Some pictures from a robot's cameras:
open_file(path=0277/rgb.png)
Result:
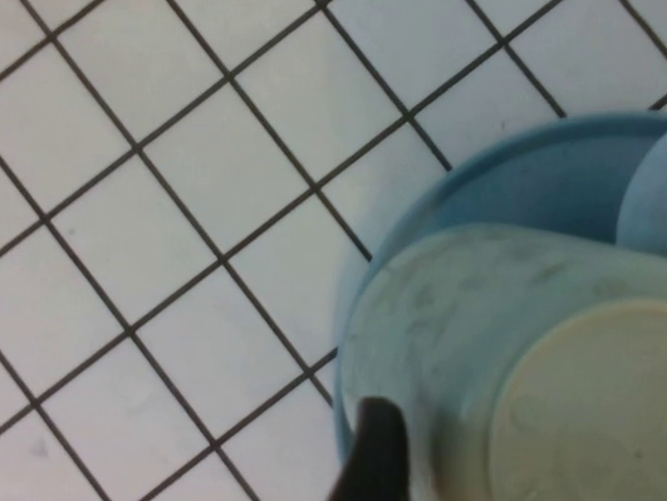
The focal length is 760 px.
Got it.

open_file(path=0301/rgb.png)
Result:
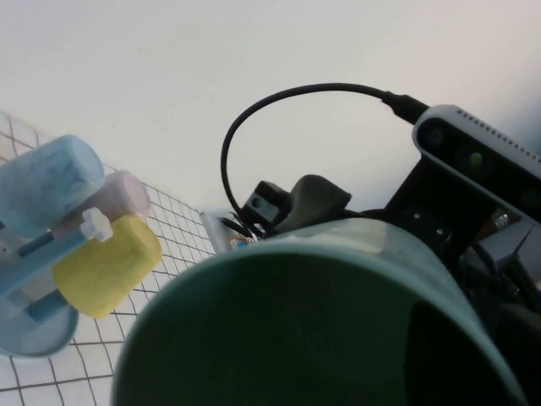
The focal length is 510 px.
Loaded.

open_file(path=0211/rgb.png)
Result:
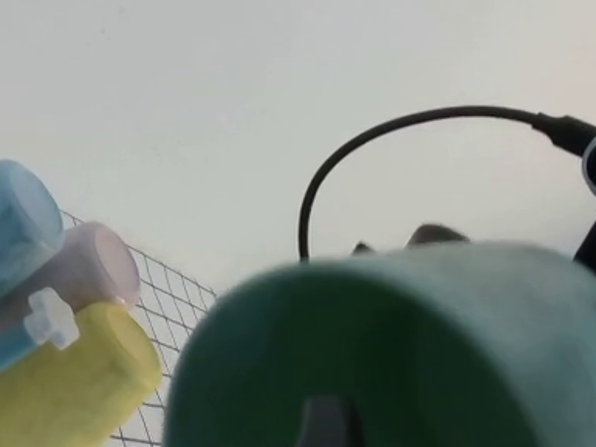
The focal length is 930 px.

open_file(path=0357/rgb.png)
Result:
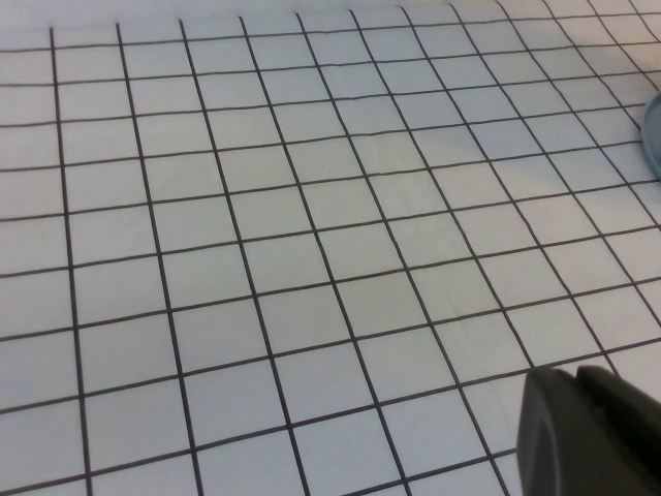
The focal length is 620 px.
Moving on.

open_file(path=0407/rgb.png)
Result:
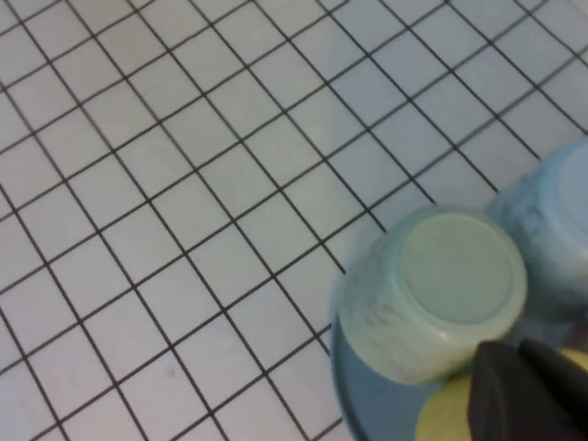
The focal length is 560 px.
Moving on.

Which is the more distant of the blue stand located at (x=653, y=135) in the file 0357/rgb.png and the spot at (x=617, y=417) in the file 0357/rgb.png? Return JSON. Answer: {"value": "blue stand located at (x=653, y=135) in the file 0357/rgb.png"}
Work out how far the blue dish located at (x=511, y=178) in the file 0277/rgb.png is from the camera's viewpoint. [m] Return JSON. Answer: {"value_m": 0.260}
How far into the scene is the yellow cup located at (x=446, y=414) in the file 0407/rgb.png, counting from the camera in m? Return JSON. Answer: {"value_m": 0.253}
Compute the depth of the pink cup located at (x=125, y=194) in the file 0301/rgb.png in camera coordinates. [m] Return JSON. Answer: {"value_m": 0.523}
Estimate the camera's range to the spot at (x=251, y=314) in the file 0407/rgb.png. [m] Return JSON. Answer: {"value_m": 0.367}
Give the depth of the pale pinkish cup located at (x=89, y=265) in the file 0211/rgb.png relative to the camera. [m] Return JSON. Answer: {"value_m": 0.535}
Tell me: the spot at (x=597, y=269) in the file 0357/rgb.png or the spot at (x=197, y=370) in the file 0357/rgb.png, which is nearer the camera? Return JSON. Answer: {"value": "spot at (x=197, y=370) in the file 0357/rgb.png"}
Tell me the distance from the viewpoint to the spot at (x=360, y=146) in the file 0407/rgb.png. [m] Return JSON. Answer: {"value_m": 0.406}
